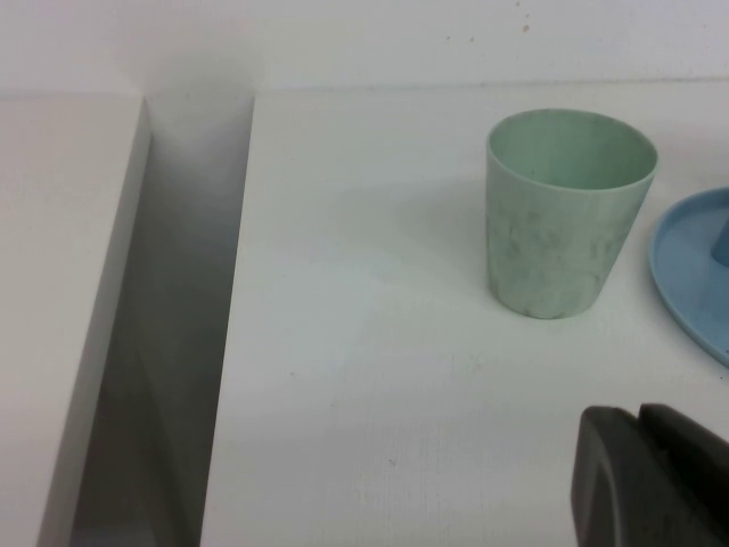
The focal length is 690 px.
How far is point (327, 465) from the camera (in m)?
0.299
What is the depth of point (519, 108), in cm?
58.0
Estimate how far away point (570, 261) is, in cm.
33.3
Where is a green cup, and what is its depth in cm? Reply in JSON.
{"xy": [566, 212], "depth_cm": 31.0}
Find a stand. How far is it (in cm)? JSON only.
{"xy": [684, 275], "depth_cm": 39.8}
